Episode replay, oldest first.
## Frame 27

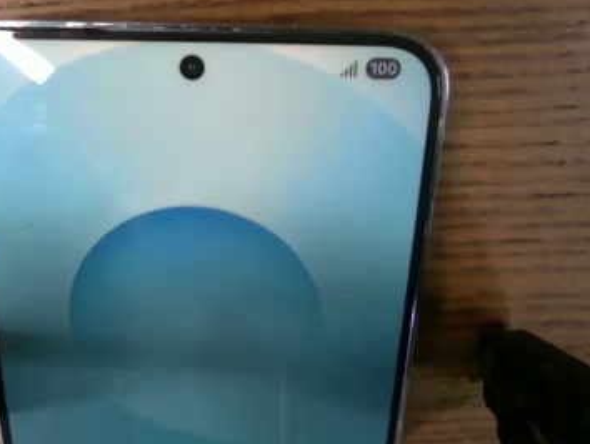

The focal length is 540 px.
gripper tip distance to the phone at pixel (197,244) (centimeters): 2.5
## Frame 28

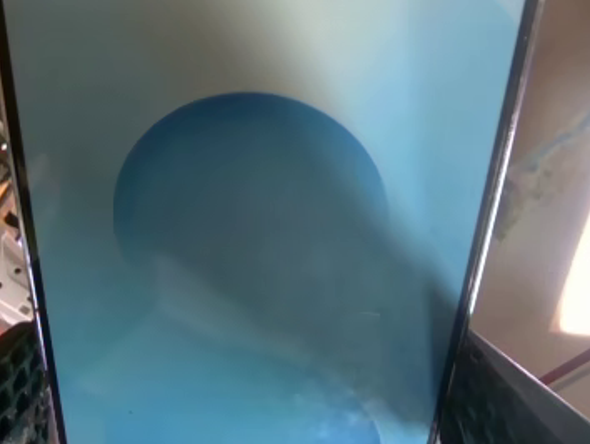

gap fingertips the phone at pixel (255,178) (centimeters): 3.6
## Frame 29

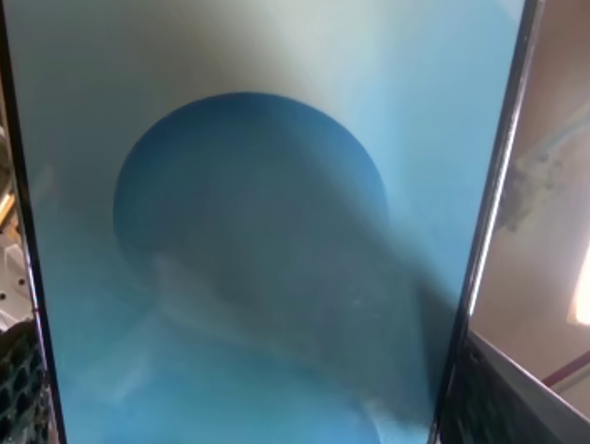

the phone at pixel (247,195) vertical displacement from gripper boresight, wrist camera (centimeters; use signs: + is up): +3.4
